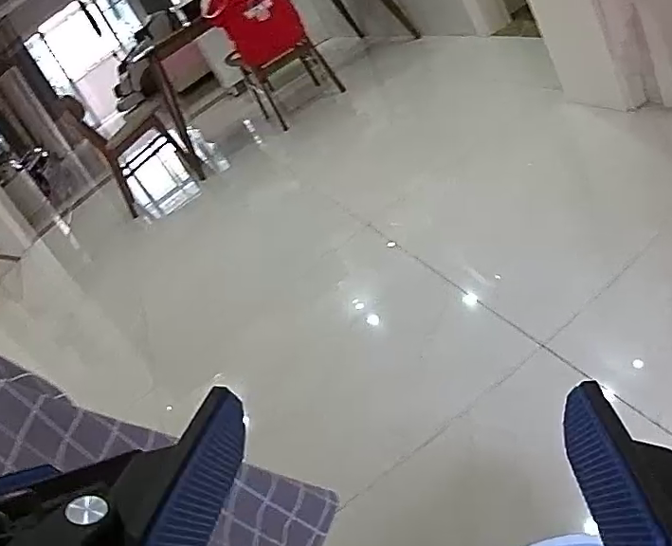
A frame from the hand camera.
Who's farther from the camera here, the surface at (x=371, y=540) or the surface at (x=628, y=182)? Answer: The surface at (x=628, y=182)
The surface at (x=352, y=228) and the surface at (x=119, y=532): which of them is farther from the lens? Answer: The surface at (x=352, y=228)
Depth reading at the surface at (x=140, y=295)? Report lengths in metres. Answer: Approximately 2.28 m
